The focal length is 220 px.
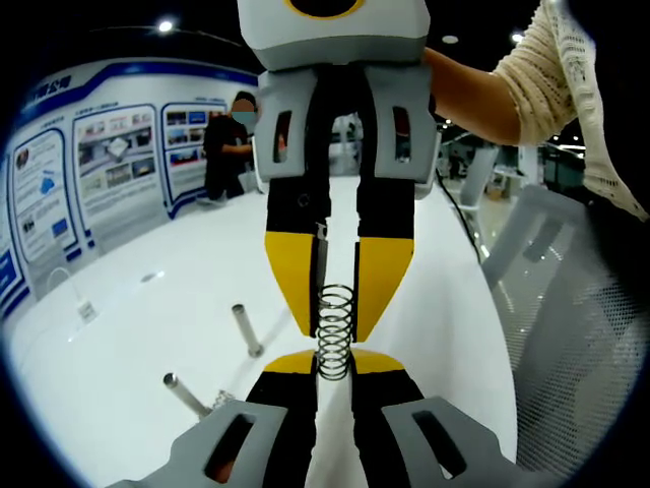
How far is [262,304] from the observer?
259 millimetres

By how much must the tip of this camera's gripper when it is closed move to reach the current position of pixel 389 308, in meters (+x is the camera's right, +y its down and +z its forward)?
(0.067, 0.009, 0.117)

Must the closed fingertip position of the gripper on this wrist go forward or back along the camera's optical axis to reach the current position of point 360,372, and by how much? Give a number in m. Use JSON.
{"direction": "back", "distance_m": 0.037}

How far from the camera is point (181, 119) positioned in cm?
154.8

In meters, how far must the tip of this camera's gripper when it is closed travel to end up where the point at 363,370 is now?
0.04

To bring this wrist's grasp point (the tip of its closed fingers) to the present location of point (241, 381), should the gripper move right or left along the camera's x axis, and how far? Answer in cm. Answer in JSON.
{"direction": "left", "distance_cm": 8.0}

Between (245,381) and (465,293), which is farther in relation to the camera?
(465,293)

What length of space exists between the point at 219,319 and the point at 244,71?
340.5 cm

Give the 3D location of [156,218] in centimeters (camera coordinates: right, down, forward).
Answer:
(-82.6, -14.9, 79.6)

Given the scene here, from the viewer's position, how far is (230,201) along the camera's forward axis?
1.10 metres

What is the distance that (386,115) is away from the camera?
72 mm

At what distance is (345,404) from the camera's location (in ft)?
0.44

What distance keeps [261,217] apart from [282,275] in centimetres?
63.8

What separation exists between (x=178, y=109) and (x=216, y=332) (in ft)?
8.01

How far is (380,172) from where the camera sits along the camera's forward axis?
74mm

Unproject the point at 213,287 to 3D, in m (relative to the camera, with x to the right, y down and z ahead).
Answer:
(-0.178, 0.060, 0.301)

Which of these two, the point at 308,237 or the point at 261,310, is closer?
the point at 308,237

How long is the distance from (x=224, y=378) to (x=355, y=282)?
16.5cm

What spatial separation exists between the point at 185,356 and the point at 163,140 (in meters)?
2.24

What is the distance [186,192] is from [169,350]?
2207 millimetres

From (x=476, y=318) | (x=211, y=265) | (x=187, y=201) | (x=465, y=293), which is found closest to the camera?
(x=476, y=318)

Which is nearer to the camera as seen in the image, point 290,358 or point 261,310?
point 290,358

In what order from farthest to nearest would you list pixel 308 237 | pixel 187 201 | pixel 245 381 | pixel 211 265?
1. pixel 187 201
2. pixel 211 265
3. pixel 245 381
4. pixel 308 237

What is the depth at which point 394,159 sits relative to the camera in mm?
73

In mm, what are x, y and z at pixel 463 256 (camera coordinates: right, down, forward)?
(235, 13, 321)

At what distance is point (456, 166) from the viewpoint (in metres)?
4.48

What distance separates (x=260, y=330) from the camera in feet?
0.70
